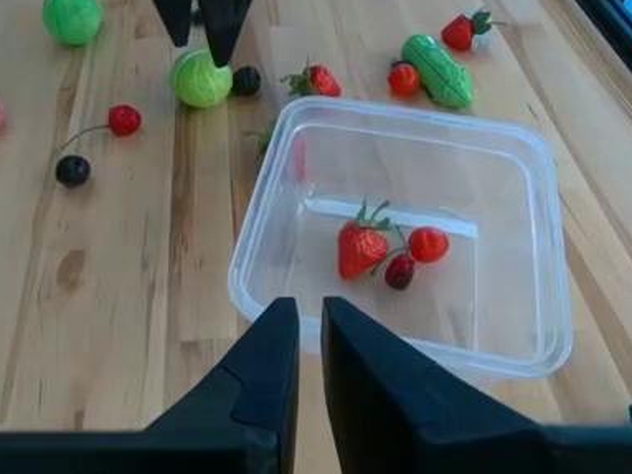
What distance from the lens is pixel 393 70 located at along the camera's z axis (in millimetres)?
454

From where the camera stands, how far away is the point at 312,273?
1.143ft

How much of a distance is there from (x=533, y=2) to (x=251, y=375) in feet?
1.919

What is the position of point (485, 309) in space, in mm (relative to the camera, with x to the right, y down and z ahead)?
(103, 44, 342)

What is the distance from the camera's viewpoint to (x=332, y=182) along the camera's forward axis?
15.43 inches

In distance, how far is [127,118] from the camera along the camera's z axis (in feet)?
1.328

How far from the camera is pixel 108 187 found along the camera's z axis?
0.380 m

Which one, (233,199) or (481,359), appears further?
(233,199)

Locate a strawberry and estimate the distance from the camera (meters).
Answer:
(363, 246), 0.331 meters

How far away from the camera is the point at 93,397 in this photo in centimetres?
29.2

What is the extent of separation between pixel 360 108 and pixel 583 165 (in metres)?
0.186

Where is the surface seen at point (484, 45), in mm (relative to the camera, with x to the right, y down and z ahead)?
(151, -174, 503)

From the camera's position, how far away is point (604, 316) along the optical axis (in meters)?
0.346

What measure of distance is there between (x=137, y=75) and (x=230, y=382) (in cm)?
44.1

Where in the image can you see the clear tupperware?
(403, 243)

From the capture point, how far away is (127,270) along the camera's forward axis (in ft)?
1.119

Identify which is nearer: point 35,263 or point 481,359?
point 481,359

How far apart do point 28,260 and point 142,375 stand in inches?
4.63

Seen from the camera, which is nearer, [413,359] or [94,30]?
[413,359]
